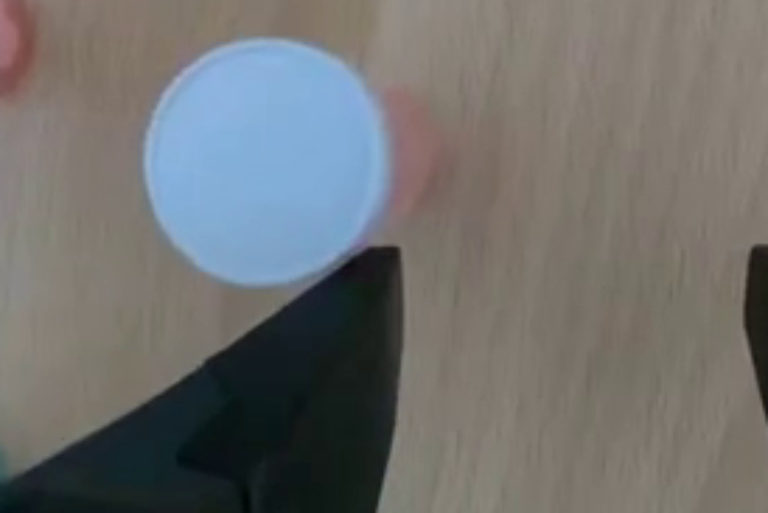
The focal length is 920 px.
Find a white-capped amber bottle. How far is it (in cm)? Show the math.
Position in the image: (270, 161)
Opposite edges: (228, 278), (337, 60)
Apparent size = sqrt((337 - 228)**2 + (278 - 60)**2) = 244 px
True size ~ 2.6 cm
Depth = focal length * true size / apparent size = 920 * 2.6 / 244 = 9.8 cm
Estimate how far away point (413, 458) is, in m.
0.158
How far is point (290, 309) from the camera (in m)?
0.085
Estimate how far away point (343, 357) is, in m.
0.076
